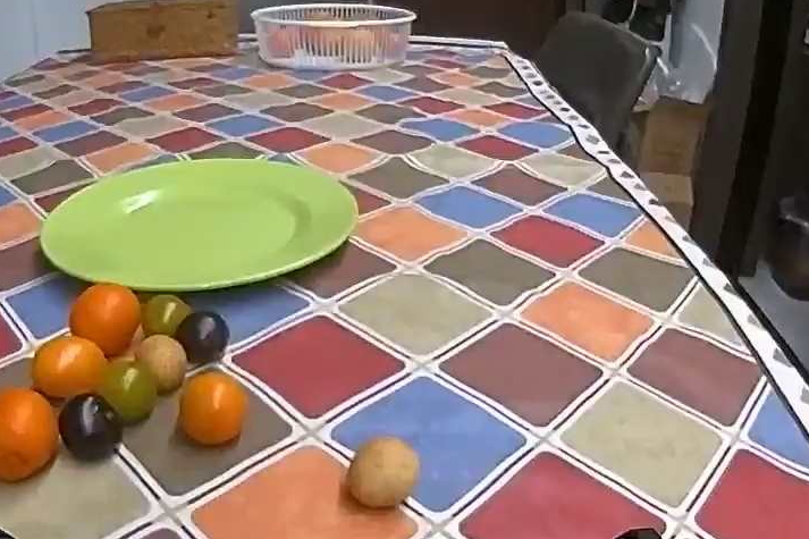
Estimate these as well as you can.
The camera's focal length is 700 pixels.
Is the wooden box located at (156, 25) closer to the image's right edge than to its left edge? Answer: No
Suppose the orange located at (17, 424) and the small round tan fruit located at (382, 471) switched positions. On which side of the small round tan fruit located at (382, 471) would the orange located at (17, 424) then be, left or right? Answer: Right
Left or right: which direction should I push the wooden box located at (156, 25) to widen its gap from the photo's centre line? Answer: Left
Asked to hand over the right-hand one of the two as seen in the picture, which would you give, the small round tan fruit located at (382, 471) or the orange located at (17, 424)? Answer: The small round tan fruit
